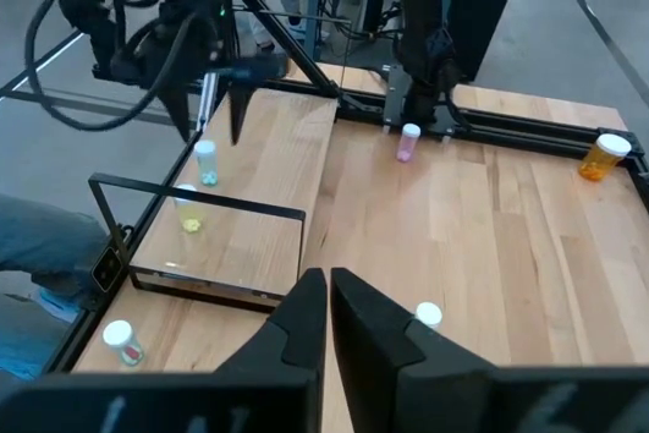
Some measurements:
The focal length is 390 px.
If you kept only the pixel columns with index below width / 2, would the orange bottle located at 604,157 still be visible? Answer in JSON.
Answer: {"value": "no"}
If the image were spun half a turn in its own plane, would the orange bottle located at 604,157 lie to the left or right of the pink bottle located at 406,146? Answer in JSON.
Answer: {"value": "left"}
